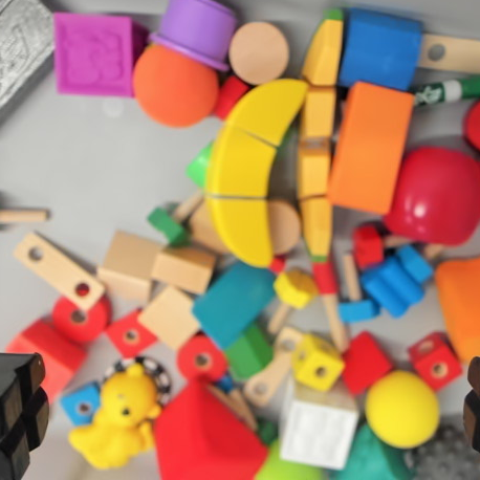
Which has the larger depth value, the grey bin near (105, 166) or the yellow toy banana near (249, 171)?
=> grey bin
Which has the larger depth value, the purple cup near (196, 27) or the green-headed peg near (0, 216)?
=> green-headed peg
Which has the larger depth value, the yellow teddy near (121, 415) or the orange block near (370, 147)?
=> yellow teddy
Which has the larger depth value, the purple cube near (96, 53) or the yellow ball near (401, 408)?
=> yellow ball
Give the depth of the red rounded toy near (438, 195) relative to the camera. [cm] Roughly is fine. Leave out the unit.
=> 39
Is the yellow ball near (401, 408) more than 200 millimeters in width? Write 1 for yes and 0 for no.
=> 0
